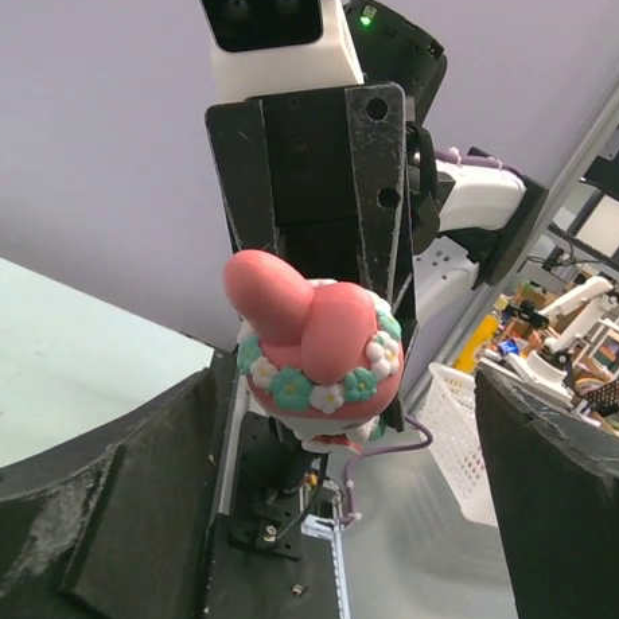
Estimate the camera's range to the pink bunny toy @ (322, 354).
12.4 centimetres
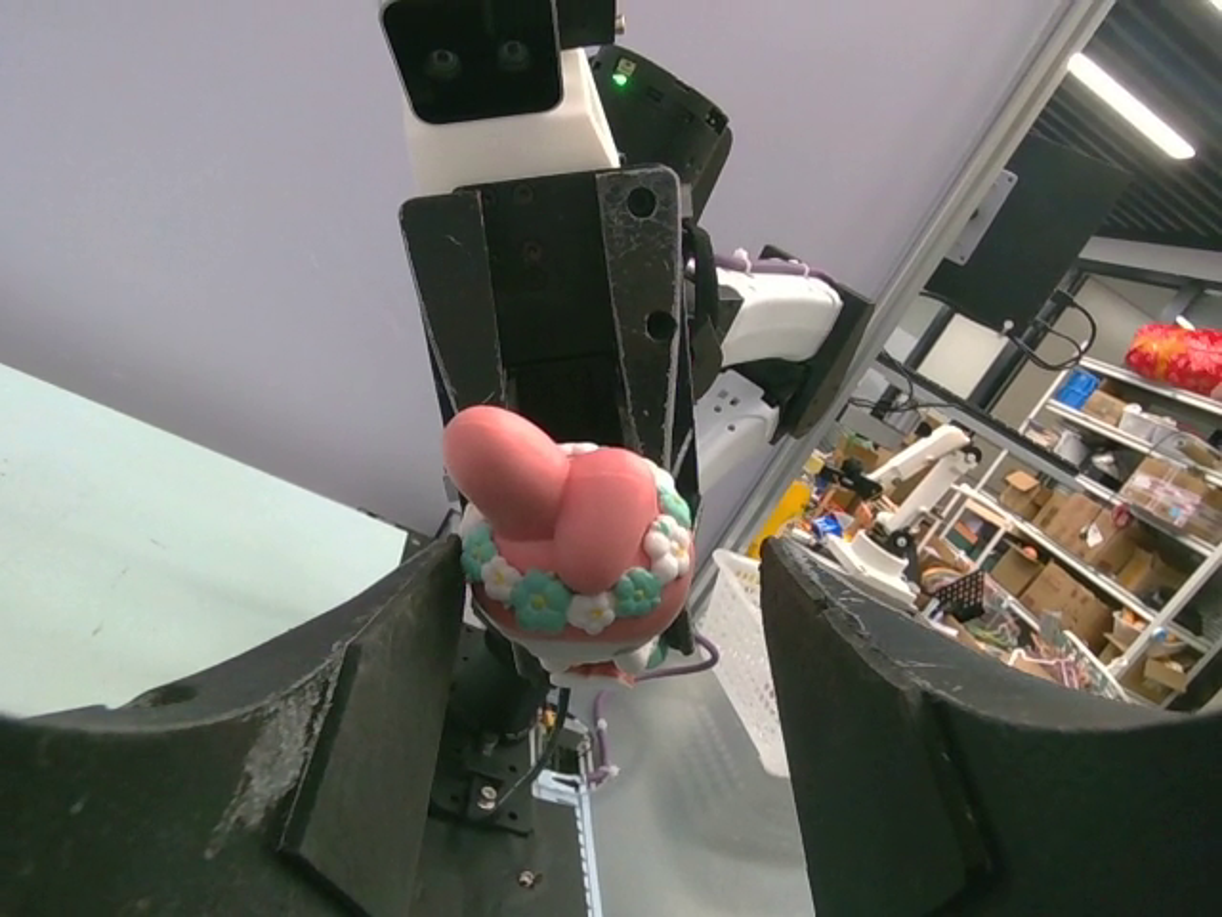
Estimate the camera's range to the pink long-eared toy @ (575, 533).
12.5 centimetres
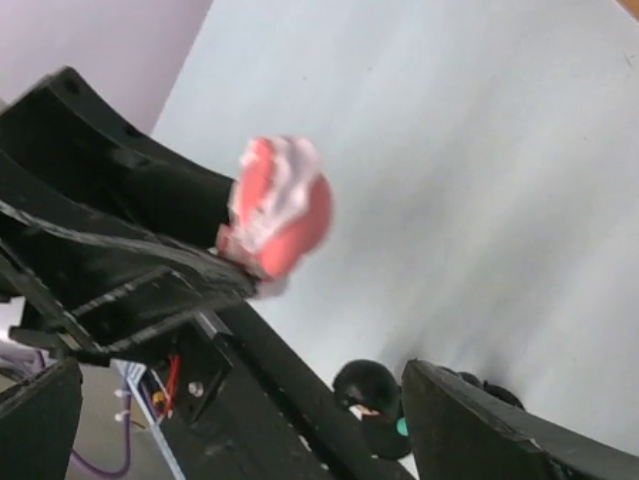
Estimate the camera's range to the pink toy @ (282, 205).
18.8 centimetres
